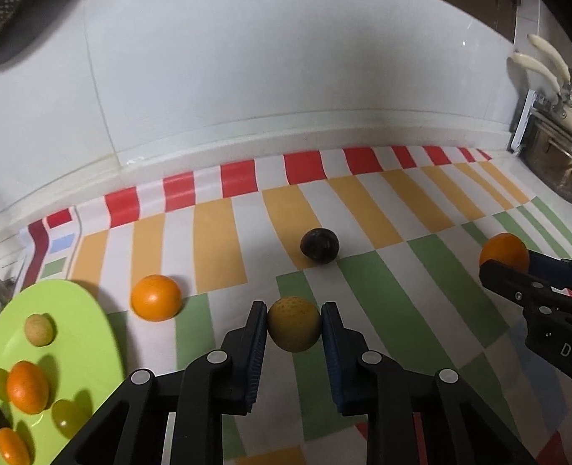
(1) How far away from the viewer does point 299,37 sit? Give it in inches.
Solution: 8.2 inches
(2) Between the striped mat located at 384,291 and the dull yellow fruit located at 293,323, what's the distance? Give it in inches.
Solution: 3.8 inches
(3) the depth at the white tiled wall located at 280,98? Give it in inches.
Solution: 10.0 inches
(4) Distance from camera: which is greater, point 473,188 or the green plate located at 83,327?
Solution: Point 473,188
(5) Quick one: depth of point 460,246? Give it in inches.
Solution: 8.0 inches
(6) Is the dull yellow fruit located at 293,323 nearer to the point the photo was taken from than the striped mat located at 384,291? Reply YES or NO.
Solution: YES
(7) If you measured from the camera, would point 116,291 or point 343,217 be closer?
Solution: Point 116,291
